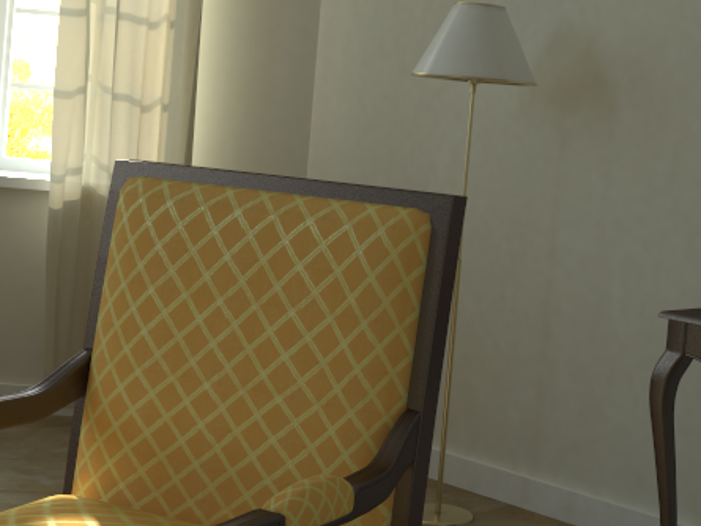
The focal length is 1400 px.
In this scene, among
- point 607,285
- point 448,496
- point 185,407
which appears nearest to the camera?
point 185,407

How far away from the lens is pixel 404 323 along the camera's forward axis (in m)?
2.11

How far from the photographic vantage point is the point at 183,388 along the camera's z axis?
2.29 meters

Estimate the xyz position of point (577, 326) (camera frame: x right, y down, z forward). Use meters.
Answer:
(0.70, 0.20, 4.28)

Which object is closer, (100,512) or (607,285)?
(100,512)

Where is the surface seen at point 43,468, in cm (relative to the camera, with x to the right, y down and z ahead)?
(-95, 64, 461)

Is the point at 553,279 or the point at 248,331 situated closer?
the point at 248,331

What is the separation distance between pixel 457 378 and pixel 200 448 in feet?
8.13

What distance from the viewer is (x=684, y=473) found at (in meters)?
4.00

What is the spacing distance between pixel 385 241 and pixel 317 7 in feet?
10.4

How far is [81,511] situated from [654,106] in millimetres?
2426

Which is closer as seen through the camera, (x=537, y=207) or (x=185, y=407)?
(x=185, y=407)

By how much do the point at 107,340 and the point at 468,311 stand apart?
2.38m

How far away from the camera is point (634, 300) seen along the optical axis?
412cm

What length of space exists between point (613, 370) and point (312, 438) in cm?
220

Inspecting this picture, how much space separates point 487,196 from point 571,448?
86 cm

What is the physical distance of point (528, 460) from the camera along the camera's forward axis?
14.6 ft

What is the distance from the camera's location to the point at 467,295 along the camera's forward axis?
15.2 feet

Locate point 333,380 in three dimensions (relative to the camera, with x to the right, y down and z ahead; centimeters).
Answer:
(-2, 18, 214)

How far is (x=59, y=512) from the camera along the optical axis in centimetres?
215

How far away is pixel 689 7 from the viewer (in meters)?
3.95

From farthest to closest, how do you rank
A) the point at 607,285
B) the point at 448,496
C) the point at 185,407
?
the point at 448,496 > the point at 607,285 > the point at 185,407

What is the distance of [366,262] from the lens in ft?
6.98
